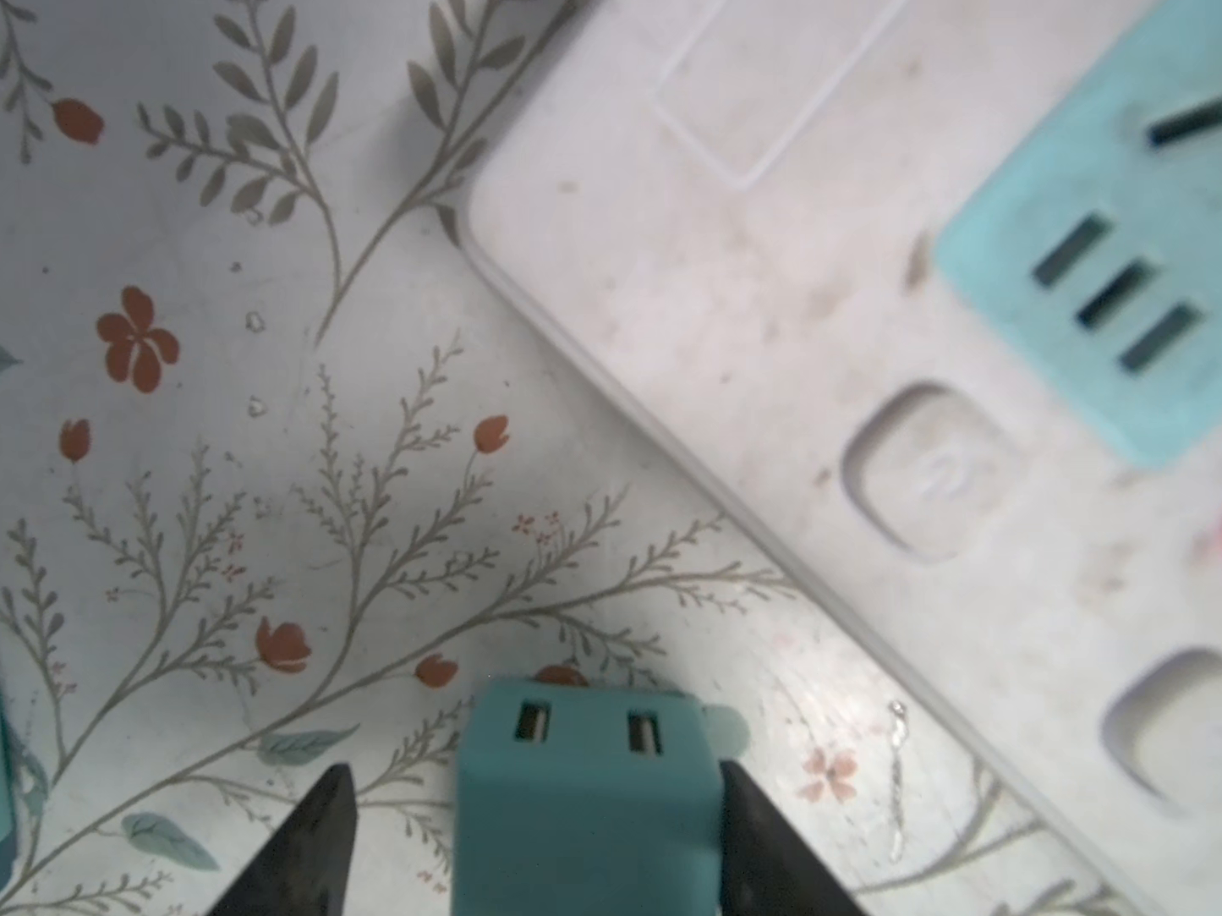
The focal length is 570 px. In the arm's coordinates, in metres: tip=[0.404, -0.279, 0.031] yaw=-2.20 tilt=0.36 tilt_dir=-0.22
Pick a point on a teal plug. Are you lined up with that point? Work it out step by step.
Teal plug: pixel (583, 825)
Where the gripper would land: (526, 800)
Gap right in the picture ≈ 0.009 m
Gap up in the picture ≈ 0.006 m, ignoring height (the point only appears below the landing spot because of the viewpoint)
Picture right, in the arm's axes = (cos(yaw), sin(yaw)) = (cos(-2.20), sin(-2.20)) = (-0.589, -0.808)
Picture up, in the arm's axes = (-sin(yaw), cos(yaw)) = (0.808, -0.589)
Move = gap right · picture right + gap up · picture up = 0.009 · (-0.589, -0.808) + 0.006 · (0.808, -0.589) = (0.000, -0.011) m
Goal = tip + move = (0.404, -0.279) + (0.000, -0.011) = (0.404, -0.290) m
Distance to move = √(0.000² + (-0.011)²) = 0.011 m
Lined up (within 0.02 m)? 0.011 < 0.02, so yes
